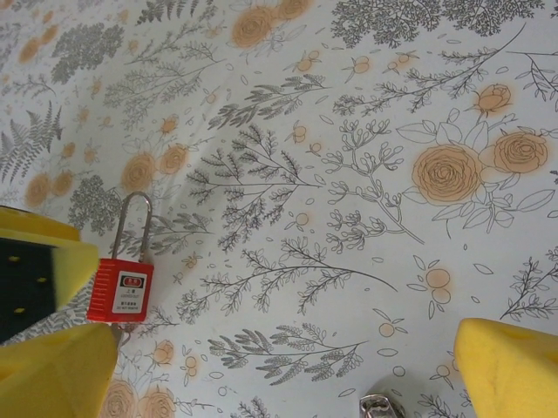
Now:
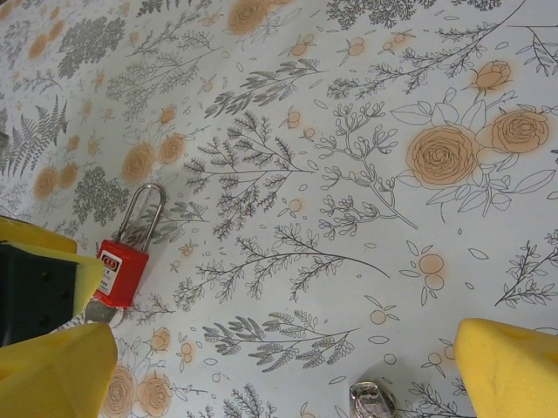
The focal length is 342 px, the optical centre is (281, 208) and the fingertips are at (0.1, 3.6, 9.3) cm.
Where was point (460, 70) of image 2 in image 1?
[463, 92]
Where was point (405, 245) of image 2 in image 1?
[412, 259]
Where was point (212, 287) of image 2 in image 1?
[217, 300]
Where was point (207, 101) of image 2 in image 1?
[211, 112]
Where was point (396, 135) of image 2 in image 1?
[402, 152]
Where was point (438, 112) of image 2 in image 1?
[443, 132]
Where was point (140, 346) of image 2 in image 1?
[142, 359]
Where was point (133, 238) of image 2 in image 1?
[134, 249]
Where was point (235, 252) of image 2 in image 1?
[241, 265]
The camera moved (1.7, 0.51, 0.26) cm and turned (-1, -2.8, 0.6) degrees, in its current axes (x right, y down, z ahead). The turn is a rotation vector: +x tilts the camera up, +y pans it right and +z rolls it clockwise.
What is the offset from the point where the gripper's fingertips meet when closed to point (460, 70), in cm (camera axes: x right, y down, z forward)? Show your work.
Match in image 1: (463, 92)
Lens distortion: small
With the camera's turn undone = (463, 92) rotated by (1, 2.8, -0.6) degrees = (485, 80)
Shift in x = 485 - 460 = 25 px
Pixels from centre = 485 - 281 = 204 px
Depth = (focal length × move right - pixels from centre × move ahead) / shift = (342 × 1.7 - 204 × 0.26) / 25 = (581.4 - 53.04) / 25 = 528.36 / 25 = 21.1 cm
Right of the camera ≈ 11.2 cm
Down from the camera ≈ -8.6 cm
From the fingertips = (right, down, depth) - fingertips = (11.2, -8.6, 21.1) - (0.1, 3.6, 9.3) = (11.1, -12.2, 11.8) cm
Would closing now pinch that exact spot? no
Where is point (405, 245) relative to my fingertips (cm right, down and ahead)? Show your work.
Match in image 1: (412, 259)
Lens distortion: small
With the camera's turn undone = (412, 259) rotated by (1, 2.8, -0.6) degrees = (432, 252)
Shift in x = 432 - 405 = 27 px
Pixels from centre = 432 - 281 = 151 px
Depth = (focal length × move right - pixels from centre × move ahead) / shift = (342 × 1.7 - 151 × 0.26) / 27 = (581.4 - 39.26) / 27 = 542.14 / 27 = 20.1 cm
Right of the camera = (x - centre x) × depth / focal length = (405 - 281) × 20.1 / 342 = 7.3 cm
Down from the camera = (y - centre y) × depth / focal length = (245 - 208) × 20.1 / 342 = 2.2 cm
From the fingertips = (right, down, depth) - fingertips = (7.3, 2.2, 20.1) - (0.1, 3.6, 9.3) = (7.2, -1.4, 10.8) cm
Would closing now pinch that exact spot? no
